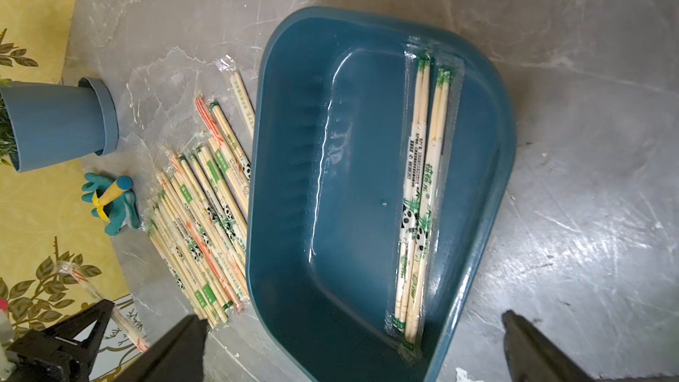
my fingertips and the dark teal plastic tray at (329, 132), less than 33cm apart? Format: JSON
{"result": true}

